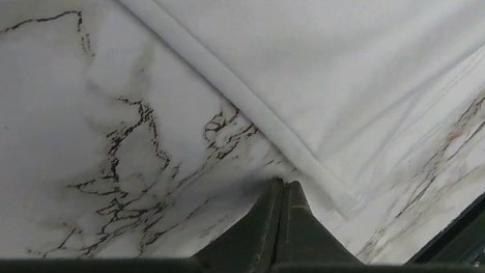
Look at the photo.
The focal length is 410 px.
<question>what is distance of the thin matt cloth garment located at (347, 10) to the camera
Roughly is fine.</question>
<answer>It's 11 centimetres away.</answer>
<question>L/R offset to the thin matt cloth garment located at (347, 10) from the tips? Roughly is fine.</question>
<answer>2 centimetres to the right, more or less.</answer>
